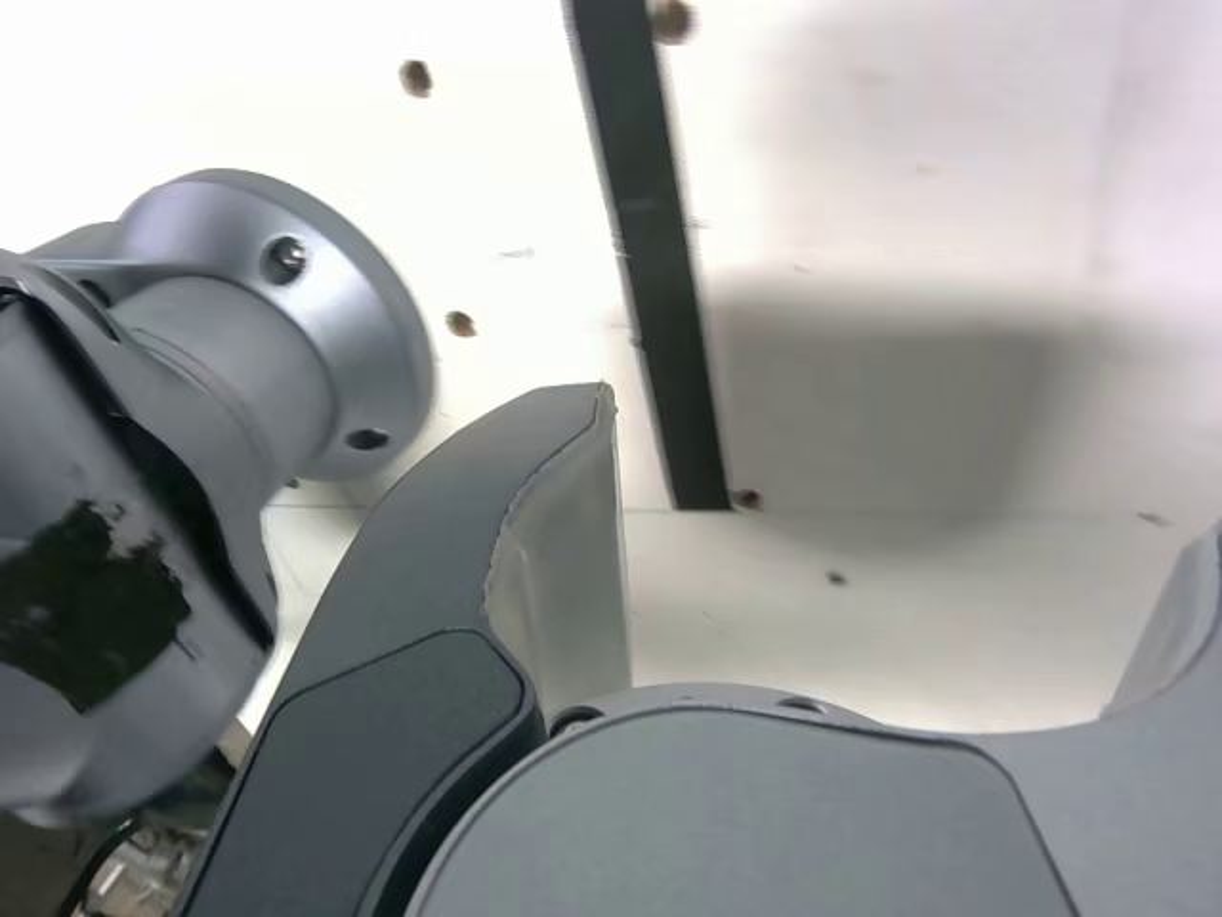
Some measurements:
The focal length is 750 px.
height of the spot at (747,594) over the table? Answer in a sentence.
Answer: Its height is 0 mm.
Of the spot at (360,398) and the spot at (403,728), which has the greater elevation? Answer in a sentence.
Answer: The spot at (403,728) is higher.
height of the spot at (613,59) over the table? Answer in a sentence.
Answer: It's 0 mm up.
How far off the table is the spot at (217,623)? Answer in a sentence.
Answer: Its height is 91 mm.
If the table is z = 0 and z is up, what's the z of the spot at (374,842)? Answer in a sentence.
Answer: It's 160 mm up.
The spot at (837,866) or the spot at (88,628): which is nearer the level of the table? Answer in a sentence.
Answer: It's the spot at (88,628).
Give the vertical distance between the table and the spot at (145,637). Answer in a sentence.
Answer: It's 105 mm up.
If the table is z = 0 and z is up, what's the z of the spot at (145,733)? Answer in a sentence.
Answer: Its height is 116 mm.
